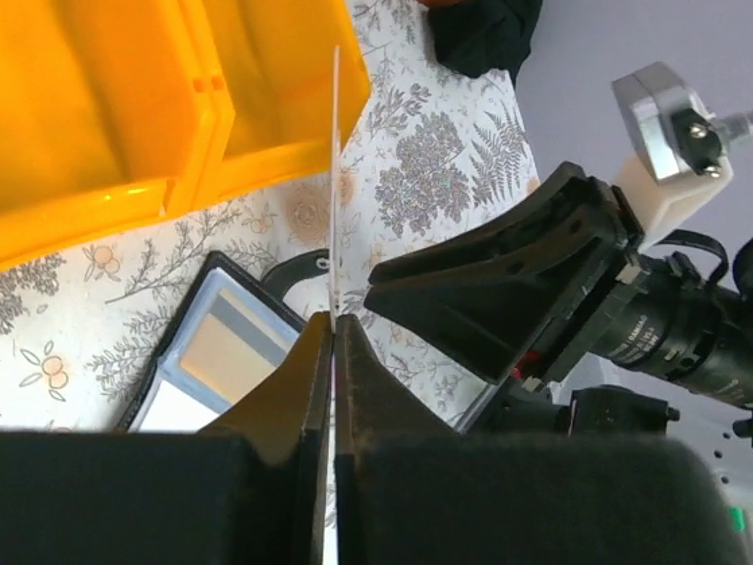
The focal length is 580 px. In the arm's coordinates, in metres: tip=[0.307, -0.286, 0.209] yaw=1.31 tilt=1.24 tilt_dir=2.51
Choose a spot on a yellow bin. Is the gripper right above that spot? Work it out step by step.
Yellow bin: at (69, 113)
Going straight down, the gripper lands at: (45, 341)
Error right in the picture ≈ -0.003 m
Error up in the picture ≈ 0.117 m
Picture right, in the arm's axes = (cos(yaw), sin(yaw)) = (cos(1.31), sin(1.31)) = (0.258, 0.966)
Picture up, in the arm's axes = (-sin(yaw), cos(yaw)) = (-0.966, 0.258)
Move = error right × picture right + error up × picture up = -0.003 × (0.258, 0.966) + 0.117 × (-0.966, 0.258) = (-0.114, 0.027) m
New position = tip + move = (0.307, -0.286) + (-0.114, 0.027) = (0.193, -0.259) m
Length of the move = √((-0.114)² + 0.027²) = 0.117 m
Lined up (within 0.02 m)? 0.117 ≥ 0.02, so no
